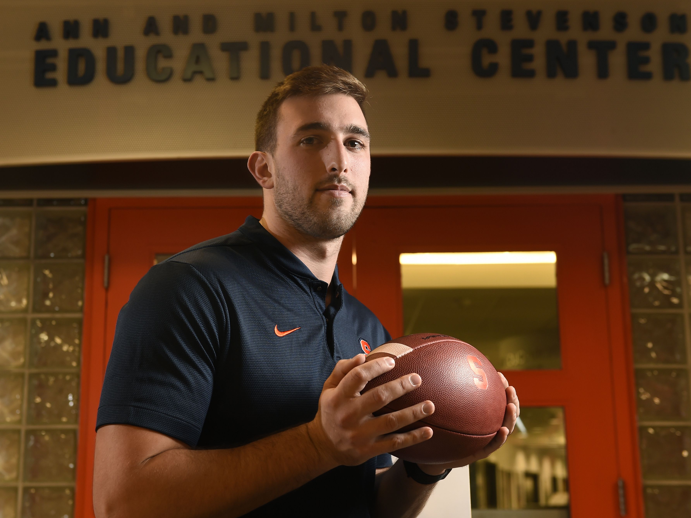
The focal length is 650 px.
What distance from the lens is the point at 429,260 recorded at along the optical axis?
2.55 m

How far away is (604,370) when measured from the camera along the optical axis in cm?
244

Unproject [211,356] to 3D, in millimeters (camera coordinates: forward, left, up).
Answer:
(1142, 237, -172)

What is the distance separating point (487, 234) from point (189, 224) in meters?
1.16

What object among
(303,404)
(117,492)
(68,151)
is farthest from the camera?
(68,151)

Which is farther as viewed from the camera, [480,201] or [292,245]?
[480,201]

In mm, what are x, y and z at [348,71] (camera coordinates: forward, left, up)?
(2172, -9, 622)

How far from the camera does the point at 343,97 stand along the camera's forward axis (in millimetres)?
1451

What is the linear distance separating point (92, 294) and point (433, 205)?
136cm

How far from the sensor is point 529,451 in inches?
94.7

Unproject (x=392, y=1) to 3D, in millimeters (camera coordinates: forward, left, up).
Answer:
(2250, -159, 881)

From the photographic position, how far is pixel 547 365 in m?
2.47

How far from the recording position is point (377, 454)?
3.30 ft

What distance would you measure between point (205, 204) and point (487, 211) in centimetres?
111

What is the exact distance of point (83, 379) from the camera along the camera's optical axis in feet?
7.87

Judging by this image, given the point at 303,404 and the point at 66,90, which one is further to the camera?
the point at 66,90

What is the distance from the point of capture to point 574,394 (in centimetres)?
243

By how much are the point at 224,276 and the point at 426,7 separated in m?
1.44

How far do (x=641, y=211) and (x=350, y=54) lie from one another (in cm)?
129

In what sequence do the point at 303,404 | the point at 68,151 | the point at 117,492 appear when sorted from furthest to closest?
the point at 68,151 > the point at 303,404 > the point at 117,492

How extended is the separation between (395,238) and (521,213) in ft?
1.67

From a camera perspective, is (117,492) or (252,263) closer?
(117,492)

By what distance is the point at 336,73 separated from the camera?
149cm
